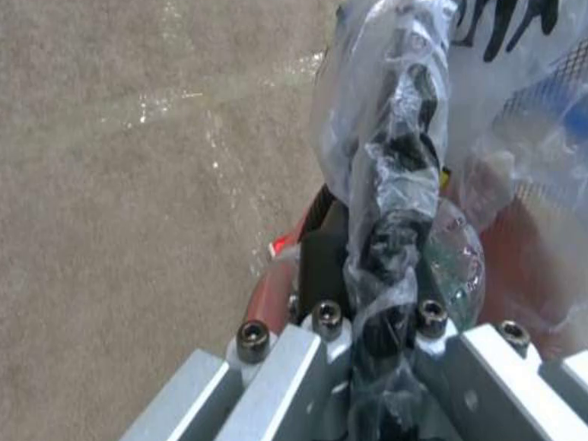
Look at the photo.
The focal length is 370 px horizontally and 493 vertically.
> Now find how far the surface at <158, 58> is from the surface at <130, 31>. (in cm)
About 5.1 cm apart.
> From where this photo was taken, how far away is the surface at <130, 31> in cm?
Roughly 59.7 cm.
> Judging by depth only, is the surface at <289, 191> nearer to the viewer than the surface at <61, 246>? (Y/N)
N
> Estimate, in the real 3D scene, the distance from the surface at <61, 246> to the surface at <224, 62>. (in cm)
It's about 32.4 cm.
